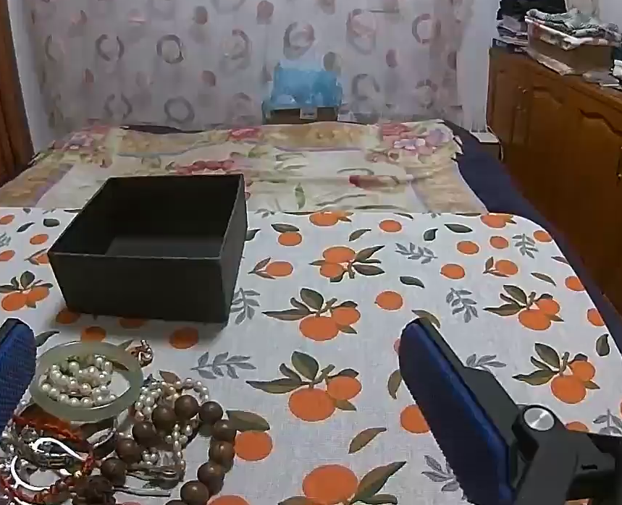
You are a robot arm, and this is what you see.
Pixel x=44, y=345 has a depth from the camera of 27.5 cm.
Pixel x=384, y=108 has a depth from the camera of 214.0 cm.
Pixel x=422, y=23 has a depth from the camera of 192.2 cm.
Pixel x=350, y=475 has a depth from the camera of 21.5 cm.
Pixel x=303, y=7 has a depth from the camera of 191.0 cm.
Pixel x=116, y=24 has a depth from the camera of 184.8 cm.
